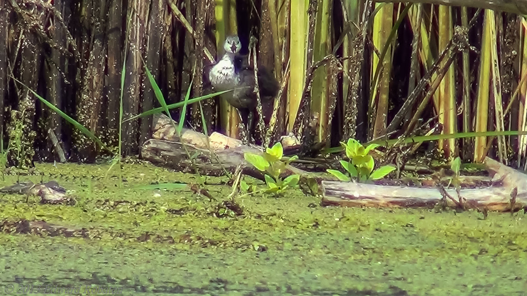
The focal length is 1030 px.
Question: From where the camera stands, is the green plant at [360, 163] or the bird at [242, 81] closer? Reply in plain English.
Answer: The green plant.

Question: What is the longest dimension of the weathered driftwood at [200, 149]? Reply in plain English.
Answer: Best guess, 0.42 m.

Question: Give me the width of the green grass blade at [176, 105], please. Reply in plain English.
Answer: Looks like 0.01 m.

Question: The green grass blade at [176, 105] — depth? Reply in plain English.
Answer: Approximately 2.51 m.

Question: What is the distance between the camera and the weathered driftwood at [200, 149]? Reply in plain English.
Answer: 2.73 m or so.

